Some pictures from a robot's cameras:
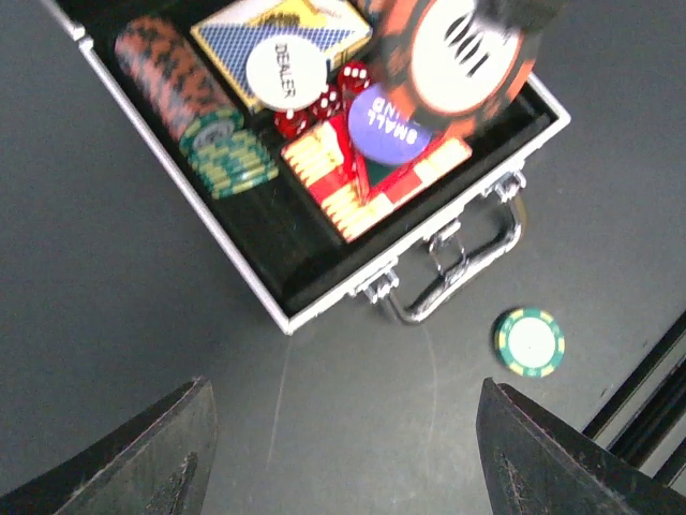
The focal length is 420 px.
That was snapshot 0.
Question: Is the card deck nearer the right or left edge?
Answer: Left.

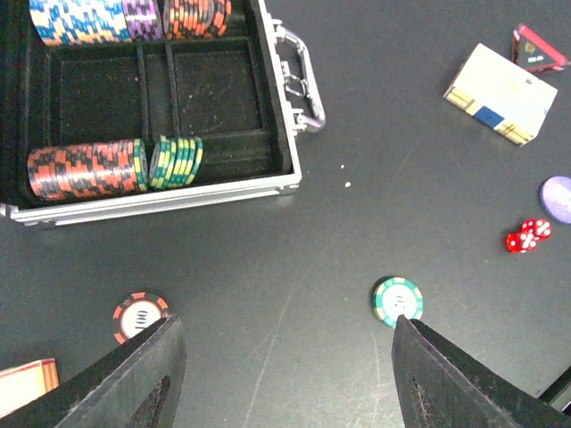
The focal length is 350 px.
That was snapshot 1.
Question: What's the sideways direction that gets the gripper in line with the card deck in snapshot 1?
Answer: Right.

